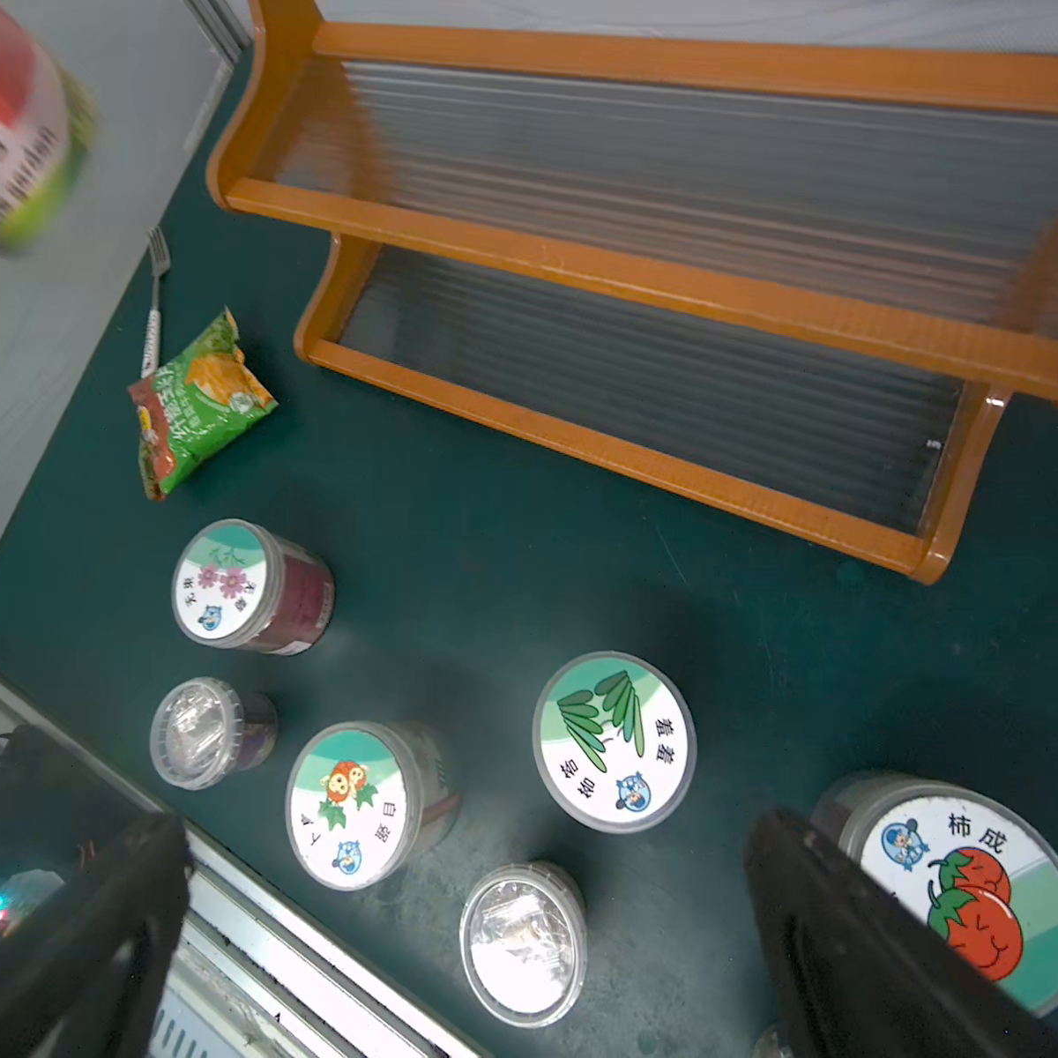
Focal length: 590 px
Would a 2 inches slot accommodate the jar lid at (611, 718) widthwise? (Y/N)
N
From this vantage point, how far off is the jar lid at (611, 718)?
315 millimeters
